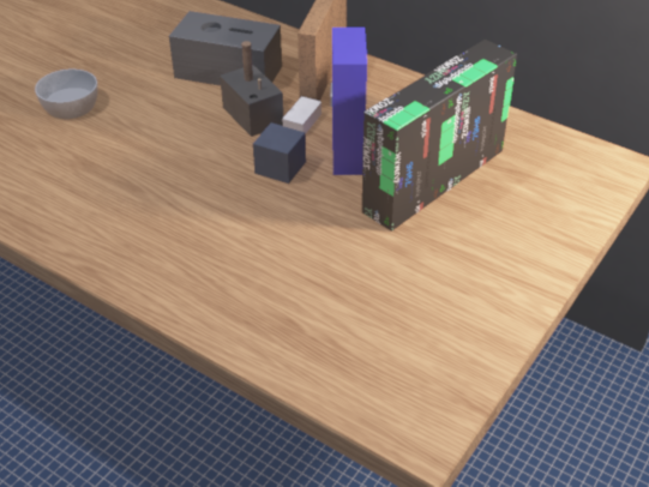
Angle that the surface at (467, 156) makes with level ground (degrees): 90
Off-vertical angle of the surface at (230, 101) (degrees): 0
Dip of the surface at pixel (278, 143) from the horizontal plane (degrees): 1
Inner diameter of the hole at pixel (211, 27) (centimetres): 2.8
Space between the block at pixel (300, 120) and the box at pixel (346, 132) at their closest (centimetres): 3.3
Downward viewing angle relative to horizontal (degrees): 43
